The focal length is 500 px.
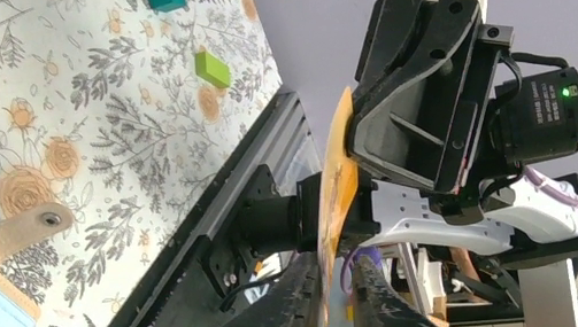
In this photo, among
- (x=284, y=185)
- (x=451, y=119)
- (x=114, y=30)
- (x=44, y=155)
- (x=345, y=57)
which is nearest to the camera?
(x=451, y=119)

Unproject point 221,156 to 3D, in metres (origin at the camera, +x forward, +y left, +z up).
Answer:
(0.566, 0.074, 0.007)

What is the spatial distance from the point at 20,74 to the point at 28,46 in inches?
0.88

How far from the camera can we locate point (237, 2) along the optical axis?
2.233ft

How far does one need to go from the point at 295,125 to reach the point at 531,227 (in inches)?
16.22

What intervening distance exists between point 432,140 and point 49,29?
0.947ft

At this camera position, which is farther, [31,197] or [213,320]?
[213,320]

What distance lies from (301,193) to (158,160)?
0.154 meters

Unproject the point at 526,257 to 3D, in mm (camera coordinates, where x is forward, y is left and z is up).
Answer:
(519, -265, -105)

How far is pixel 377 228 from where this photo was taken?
0.488 metres

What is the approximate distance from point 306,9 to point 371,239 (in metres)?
0.395

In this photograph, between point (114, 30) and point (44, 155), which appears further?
point (114, 30)

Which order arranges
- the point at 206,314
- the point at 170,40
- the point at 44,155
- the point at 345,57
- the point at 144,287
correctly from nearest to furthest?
the point at 44,155 → the point at 144,287 → the point at 206,314 → the point at 170,40 → the point at 345,57

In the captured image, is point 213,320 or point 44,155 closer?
point 44,155

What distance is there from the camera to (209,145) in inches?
21.65

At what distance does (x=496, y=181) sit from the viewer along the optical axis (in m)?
0.380

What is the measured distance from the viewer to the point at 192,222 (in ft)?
1.620

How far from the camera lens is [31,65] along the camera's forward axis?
0.356 metres

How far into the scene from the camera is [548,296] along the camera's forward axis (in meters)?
1.013

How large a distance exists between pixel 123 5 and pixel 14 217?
23.5 centimetres

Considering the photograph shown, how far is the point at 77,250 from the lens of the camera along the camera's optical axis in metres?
0.358

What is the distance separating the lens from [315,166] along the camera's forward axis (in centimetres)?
85.1

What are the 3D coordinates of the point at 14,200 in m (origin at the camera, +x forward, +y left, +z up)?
(0.323, 0.169, -0.024)
